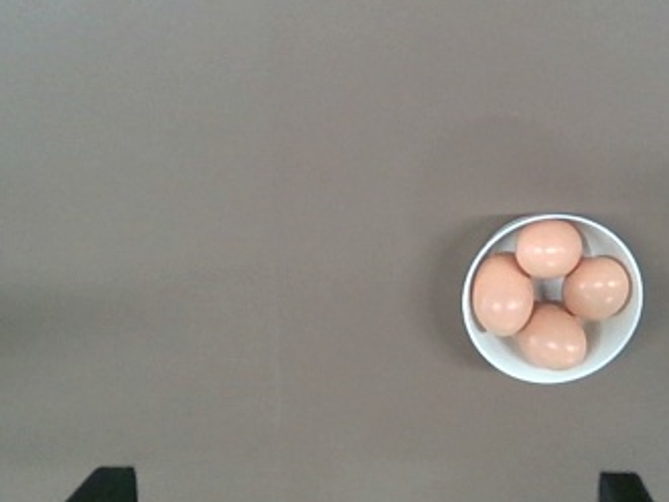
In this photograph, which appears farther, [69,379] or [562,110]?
[69,379]

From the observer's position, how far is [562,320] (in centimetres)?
50.5

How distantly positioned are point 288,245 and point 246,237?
0.030 m

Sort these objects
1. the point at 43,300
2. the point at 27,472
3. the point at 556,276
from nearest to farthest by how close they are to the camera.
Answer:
the point at 556,276 → the point at 43,300 → the point at 27,472

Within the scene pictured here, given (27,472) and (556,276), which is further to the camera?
(27,472)

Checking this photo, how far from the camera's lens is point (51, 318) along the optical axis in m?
0.593

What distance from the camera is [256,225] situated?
55.7 cm

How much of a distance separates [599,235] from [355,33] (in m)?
0.208

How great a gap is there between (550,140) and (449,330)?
0.155m

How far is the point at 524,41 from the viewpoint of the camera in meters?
0.501

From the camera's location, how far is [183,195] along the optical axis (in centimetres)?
55.5

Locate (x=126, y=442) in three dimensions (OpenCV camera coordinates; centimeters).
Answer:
(-15.4, 14.3, 61.8)

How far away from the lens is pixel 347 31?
1.674ft

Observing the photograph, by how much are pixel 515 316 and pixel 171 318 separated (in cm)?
24.7

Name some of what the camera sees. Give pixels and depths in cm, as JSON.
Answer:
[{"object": "bowl", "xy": [495, 349], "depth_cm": 52.7}]

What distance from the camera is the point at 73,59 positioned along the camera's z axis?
0.534 m

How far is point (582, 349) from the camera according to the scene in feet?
1.653

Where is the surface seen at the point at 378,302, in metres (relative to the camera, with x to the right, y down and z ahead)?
(0.032, 0.036, 0.566)
